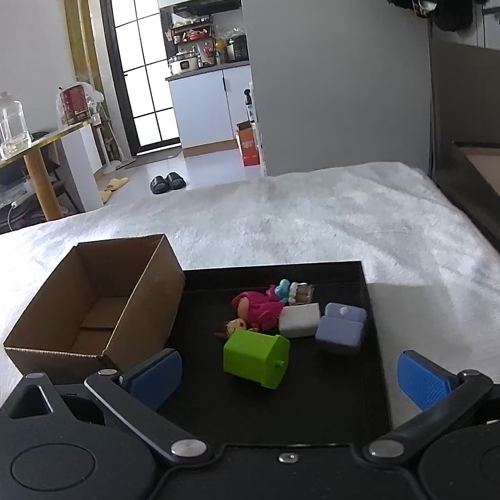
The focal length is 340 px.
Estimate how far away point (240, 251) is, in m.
0.554
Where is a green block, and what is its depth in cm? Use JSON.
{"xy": [255, 357], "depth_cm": 29.9}
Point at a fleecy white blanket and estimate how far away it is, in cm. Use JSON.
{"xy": [446, 298], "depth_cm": 39.1}
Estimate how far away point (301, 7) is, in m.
1.256
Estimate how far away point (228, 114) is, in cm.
265.4
